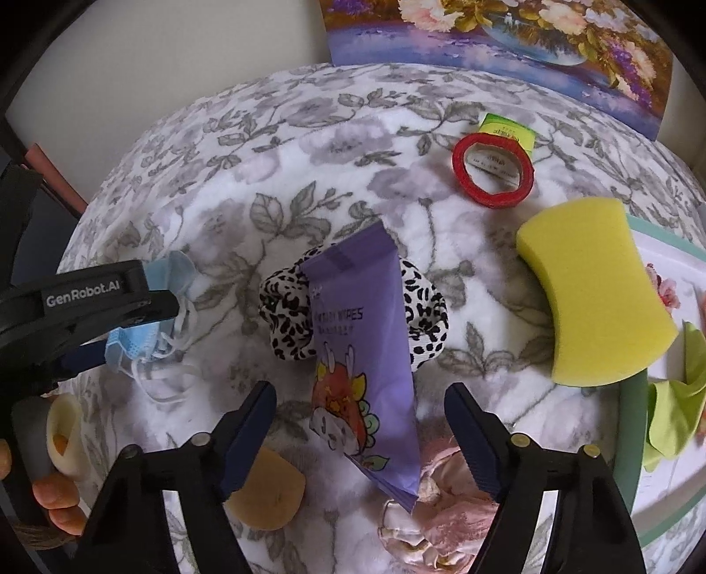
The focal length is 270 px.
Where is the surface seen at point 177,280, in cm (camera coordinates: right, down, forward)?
(-13.4, -2.3, 16.8)

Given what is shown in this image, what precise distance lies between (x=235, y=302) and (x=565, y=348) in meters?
0.190

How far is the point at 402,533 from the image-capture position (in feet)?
0.297

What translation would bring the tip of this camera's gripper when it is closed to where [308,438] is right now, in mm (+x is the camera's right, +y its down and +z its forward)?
(-27, 31, 2)

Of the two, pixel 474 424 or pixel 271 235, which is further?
pixel 271 235

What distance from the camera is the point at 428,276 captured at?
152 millimetres

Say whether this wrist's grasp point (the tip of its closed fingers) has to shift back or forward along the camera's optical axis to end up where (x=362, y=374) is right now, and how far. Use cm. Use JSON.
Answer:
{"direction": "back", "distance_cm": 4.5}

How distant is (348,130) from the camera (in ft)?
0.648

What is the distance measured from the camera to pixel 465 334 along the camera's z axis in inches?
5.41

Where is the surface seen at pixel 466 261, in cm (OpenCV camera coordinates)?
(6.5, -3.0, 15.1)

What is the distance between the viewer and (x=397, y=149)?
0.638 ft

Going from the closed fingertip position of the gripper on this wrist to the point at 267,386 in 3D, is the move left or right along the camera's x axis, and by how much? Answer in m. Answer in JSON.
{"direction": "left", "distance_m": 0.038}

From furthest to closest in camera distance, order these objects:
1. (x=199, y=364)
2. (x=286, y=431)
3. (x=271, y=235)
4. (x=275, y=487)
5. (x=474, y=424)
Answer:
(x=271, y=235) > (x=199, y=364) > (x=286, y=431) > (x=275, y=487) > (x=474, y=424)

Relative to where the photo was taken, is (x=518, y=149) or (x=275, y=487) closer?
(x=275, y=487)

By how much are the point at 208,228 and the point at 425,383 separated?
0.662ft

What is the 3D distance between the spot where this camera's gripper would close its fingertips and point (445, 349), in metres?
0.048

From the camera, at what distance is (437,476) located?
100 millimetres

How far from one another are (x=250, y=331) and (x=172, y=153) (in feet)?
1.117

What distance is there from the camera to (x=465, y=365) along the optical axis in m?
0.132

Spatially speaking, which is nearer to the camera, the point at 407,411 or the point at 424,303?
the point at 407,411

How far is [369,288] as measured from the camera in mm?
82

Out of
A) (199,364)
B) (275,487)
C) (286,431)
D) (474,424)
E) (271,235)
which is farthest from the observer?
(271,235)

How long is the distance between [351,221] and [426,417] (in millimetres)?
128

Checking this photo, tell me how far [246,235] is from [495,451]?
0.649 feet

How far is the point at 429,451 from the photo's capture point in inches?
4.33

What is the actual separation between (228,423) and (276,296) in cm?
7.1

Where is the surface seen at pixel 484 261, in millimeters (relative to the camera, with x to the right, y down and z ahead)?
(76, -30, 150)
